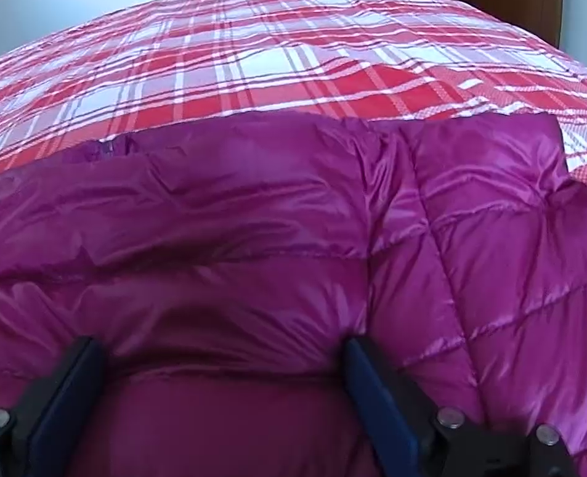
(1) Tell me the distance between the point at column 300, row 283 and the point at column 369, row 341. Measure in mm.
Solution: 27mm
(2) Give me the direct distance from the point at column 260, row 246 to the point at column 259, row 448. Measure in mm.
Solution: 61mm
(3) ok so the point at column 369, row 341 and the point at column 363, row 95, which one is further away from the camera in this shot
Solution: The point at column 363, row 95
